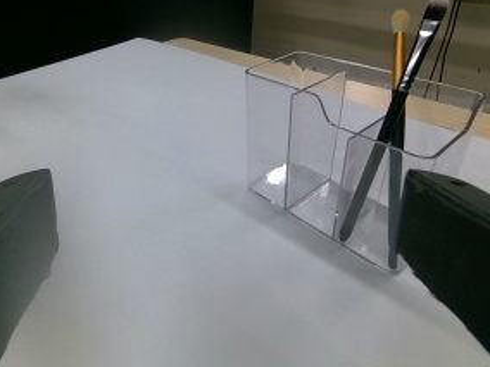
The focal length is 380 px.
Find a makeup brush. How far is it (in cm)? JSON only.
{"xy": [439, 4], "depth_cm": 20.2}
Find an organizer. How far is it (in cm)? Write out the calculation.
Position in the image: (333, 87)
Edges: (329, 237), (369, 67)
Size in the image = sqrt((369 - 329)**2 + (237 - 67)**2) = 175 px
Physical size ~ 11.6 cm
Distance from the camera = focal length * physical size / size in the image = 380 * 11.6 / 175 = 25.2 cm
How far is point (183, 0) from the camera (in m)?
1.233
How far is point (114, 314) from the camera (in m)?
0.219
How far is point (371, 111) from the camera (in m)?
0.260
